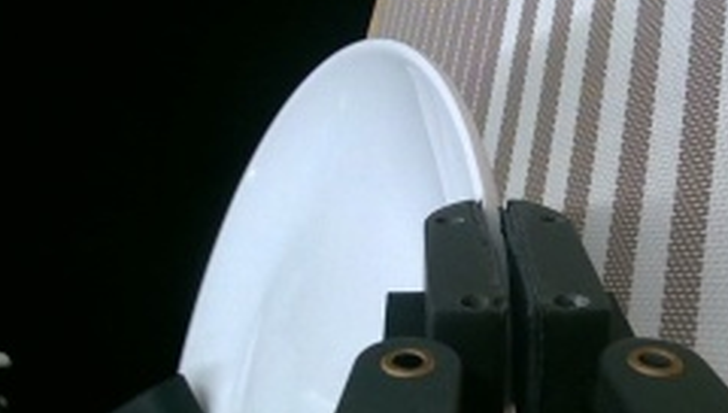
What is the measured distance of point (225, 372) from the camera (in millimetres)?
248

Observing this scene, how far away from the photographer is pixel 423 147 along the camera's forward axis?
0.590 feet

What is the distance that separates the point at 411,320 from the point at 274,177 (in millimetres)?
163

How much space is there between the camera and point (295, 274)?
238mm

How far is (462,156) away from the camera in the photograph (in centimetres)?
12.6

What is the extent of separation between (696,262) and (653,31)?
8.1cm

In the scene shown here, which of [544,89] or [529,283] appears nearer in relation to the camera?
[529,283]

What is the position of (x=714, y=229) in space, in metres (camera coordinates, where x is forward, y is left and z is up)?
(0.160, -0.090, -0.006)

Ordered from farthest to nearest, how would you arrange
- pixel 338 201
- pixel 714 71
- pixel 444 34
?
1. pixel 444 34
2. pixel 338 201
3. pixel 714 71

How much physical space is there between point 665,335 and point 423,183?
2.97 inches

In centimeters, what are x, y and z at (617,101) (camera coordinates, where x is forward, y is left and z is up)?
(20.8, -8.2, 3.4)

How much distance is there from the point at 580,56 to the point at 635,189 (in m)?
0.067

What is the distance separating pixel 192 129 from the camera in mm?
1051

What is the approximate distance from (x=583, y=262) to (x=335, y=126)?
0.483ft

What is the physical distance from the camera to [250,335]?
248mm

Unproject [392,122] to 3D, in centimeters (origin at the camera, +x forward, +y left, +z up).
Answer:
(19.5, -0.9, 2.4)

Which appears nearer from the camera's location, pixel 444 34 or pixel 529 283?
pixel 529 283

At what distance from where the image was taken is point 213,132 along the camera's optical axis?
1.065 meters

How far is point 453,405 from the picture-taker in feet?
0.202

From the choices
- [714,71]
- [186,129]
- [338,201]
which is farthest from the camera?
[186,129]

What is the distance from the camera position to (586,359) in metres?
0.073

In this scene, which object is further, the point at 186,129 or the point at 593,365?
the point at 186,129

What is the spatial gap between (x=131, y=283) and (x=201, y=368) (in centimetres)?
84.1
